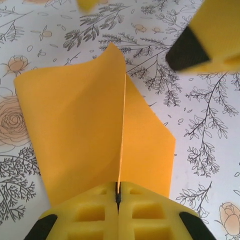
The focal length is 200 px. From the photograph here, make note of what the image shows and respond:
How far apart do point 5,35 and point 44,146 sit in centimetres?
12.6

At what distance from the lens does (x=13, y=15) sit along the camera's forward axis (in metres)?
0.20

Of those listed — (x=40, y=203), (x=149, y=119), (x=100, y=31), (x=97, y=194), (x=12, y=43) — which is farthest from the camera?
(x=100, y=31)

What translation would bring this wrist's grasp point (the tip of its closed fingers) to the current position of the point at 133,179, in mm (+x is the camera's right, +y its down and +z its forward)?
(10, 5, 35)

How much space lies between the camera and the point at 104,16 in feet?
0.72

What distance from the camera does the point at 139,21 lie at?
223 mm

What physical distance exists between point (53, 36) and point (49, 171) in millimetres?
135

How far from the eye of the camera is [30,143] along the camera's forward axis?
13.1 centimetres

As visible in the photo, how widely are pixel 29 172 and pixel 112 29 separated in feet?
0.54

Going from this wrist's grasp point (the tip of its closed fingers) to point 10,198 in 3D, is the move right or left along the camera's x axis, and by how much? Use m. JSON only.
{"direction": "left", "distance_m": 0.064}

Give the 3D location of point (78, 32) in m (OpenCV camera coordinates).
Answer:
(-0.043, -0.089, 0.198)

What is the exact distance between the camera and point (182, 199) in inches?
5.04

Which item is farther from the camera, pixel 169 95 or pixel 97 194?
pixel 169 95

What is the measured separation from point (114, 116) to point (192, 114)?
0.222ft

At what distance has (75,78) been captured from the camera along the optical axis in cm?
16.2

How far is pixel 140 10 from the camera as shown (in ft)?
0.77

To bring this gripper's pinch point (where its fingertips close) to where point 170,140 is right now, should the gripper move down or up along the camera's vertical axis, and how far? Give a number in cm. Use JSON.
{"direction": "up", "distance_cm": 1.9}

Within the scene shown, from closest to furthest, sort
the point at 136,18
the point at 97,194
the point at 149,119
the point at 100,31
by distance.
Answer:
the point at 97,194 → the point at 149,119 → the point at 100,31 → the point at 136,18

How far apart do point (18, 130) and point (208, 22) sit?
5.24 inches

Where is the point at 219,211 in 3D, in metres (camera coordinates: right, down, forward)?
(0.065, 0.059, 0.128)

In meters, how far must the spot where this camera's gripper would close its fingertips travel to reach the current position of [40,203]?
0.05

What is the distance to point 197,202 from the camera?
0.13 meters

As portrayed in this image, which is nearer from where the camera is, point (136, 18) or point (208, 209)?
point (208, 209)

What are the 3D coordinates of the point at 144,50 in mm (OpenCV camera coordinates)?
(25, -71, 199)

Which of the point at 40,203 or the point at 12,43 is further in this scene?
the point at 12,43

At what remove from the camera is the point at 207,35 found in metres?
0.10
